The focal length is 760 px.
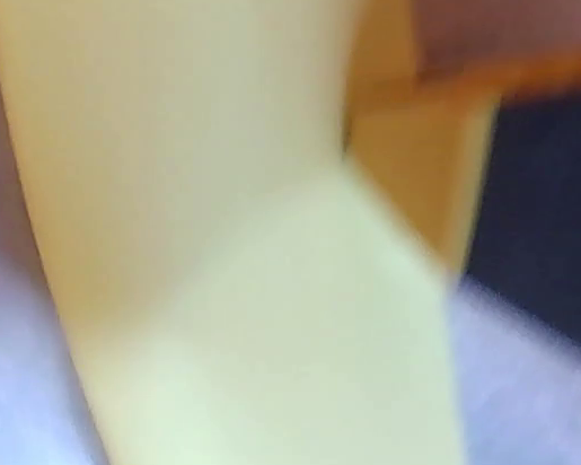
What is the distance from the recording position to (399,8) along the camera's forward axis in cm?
16.6

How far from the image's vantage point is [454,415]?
0.649 ft

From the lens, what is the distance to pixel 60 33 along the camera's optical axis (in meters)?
0.128

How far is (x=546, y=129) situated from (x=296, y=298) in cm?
6.7

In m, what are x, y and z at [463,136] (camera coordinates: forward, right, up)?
(0.128, 0.030, 0.016)

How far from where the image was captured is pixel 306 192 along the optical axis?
161 mm

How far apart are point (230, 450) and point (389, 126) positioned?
77 mm

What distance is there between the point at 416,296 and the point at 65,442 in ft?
0.296

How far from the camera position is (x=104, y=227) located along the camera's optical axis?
0.456ft

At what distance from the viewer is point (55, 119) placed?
13.1 centimetres

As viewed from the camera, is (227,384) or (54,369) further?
(227,384)

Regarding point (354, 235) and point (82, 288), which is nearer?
point (82, 288)

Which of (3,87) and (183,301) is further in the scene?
(183,301)

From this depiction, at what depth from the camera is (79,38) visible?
0.130m

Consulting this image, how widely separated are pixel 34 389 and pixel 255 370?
0.160 ft

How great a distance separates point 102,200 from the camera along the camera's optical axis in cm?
13.8

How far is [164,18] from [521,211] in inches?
2.95

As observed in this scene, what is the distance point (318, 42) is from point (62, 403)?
0.090 metres

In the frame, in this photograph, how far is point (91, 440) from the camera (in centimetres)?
14.4

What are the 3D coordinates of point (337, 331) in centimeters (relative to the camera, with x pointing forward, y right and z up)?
(17.2, 1.1, -2.3)

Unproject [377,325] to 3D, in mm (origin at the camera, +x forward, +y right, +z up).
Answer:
(178, 20, -22)
